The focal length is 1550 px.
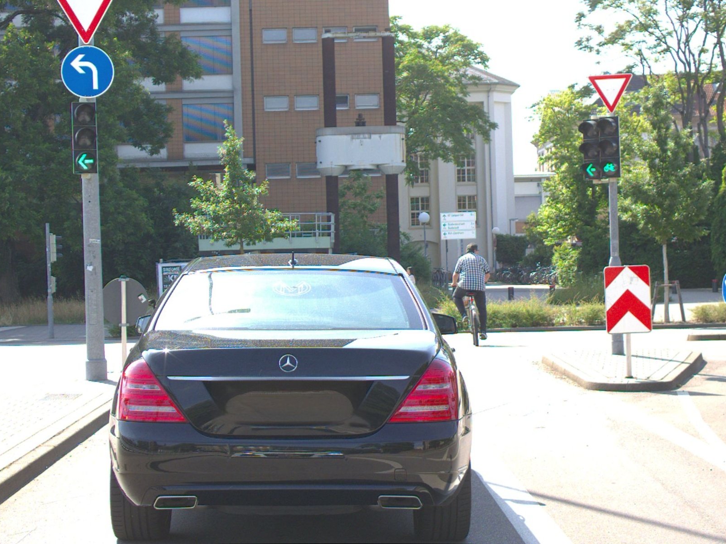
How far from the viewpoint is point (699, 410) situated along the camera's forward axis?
15190mm

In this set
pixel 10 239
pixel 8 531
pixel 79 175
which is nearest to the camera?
pixel 8 531

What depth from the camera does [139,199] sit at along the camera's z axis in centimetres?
5786

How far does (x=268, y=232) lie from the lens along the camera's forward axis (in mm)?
45461

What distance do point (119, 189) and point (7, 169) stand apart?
4.99 metres

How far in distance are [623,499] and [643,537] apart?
1.33 m

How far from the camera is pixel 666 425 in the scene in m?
13.9

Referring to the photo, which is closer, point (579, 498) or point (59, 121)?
point (579, 498)

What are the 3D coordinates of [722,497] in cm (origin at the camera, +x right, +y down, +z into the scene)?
(227, 142, 988)

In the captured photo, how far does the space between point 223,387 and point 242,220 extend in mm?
39399

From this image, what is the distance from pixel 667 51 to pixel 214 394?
236ft

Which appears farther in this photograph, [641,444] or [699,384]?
[699,384]

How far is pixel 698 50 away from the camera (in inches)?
2942

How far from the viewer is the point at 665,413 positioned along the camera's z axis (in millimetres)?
14997

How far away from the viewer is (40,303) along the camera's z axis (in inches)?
2391

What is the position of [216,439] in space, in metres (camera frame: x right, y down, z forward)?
(-0.67, 0.76, 7.15)

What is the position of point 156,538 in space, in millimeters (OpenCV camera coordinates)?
(-1027, 1316, 7705)

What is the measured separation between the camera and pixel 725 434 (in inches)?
522

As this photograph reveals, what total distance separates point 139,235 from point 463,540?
5196 cm

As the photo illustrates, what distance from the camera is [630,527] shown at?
8.84 m

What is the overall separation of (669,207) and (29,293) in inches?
1100

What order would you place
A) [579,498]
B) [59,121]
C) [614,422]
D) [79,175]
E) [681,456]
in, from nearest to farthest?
[579,498], [681,456], [614,422], [79,175], [59,121]

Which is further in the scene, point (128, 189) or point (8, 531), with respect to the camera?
point (128, 189)
